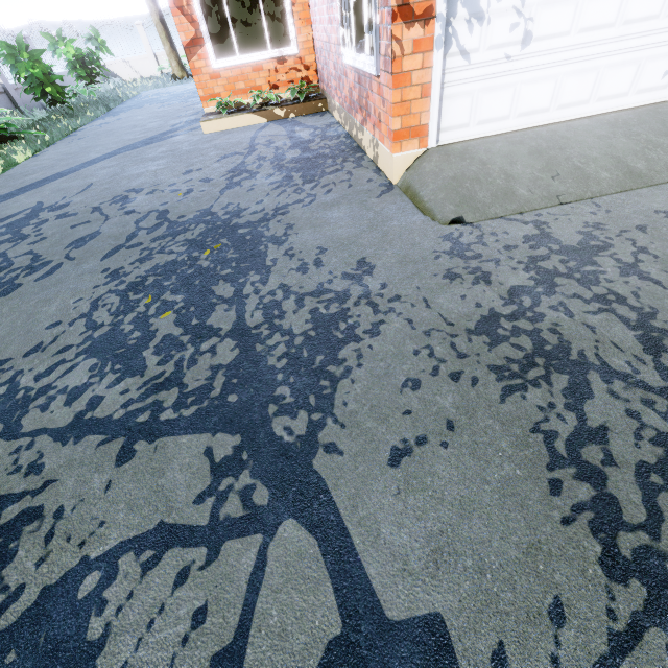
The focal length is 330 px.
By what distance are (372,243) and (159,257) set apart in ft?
7.41

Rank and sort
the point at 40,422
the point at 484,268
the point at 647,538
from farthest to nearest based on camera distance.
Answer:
1. the point at 484,268
2. the point at 40,422
3. the point at 647,538

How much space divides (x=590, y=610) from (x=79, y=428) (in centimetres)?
266

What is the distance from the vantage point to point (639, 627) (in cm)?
114

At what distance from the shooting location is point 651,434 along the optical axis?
1.60 meters

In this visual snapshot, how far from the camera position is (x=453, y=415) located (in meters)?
1.80

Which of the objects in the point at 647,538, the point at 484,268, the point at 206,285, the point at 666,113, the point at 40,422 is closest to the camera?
the point at 647,538

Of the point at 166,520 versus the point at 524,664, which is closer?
the point at 524,664

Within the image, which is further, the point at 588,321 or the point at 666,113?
the point at 666,113

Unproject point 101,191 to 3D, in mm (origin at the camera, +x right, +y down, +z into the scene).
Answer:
(-3827, -2348, 5504)

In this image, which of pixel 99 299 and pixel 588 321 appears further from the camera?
pixel 99 299

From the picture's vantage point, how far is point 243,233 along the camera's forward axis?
3.72m

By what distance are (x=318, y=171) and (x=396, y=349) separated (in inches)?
144

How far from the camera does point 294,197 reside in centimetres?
426

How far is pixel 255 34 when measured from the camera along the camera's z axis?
7.45 metres

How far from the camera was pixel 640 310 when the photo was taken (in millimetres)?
2164

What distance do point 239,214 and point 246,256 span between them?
108 cm

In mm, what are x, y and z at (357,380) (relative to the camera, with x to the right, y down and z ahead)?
(144, 285, 2051)

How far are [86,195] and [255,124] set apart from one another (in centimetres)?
406

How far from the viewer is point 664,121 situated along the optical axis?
3785 millimetres

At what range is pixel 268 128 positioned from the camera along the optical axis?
7.21 meters

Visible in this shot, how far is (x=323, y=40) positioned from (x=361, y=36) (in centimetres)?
181

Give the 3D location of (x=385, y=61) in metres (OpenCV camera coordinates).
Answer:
(0.55, -2.88, 3.53)
